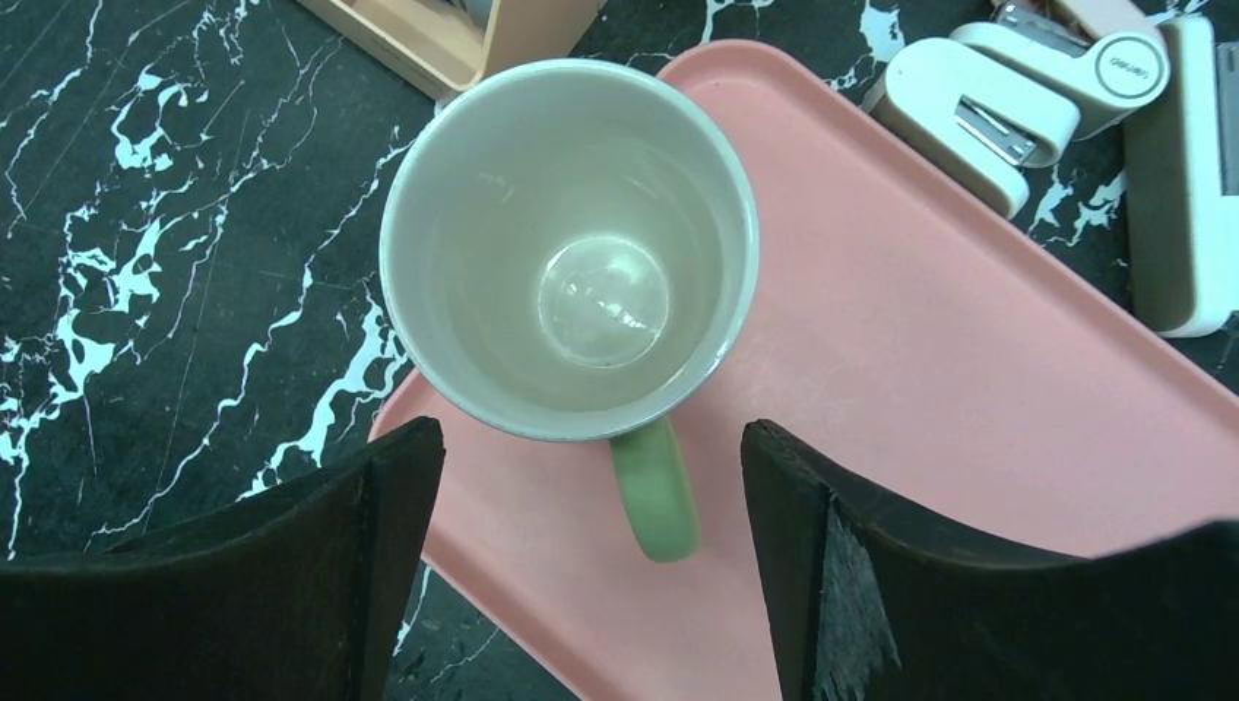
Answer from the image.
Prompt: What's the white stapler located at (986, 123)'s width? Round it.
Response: About 4 cm

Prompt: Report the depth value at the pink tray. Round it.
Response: About 23 cm

